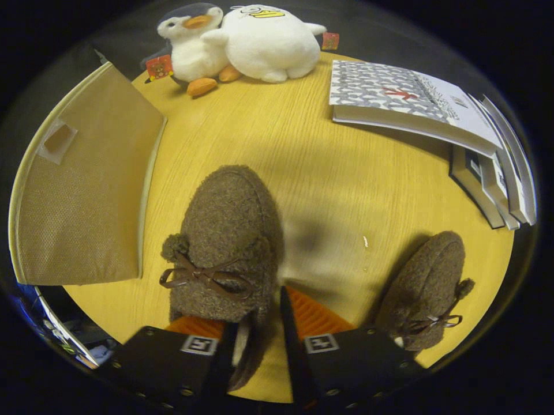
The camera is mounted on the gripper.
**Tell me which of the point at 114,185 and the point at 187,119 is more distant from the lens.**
point at 187,119

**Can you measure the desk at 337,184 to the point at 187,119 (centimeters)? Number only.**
23.9

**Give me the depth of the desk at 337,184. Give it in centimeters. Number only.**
19.4

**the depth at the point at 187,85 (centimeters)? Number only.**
23.2

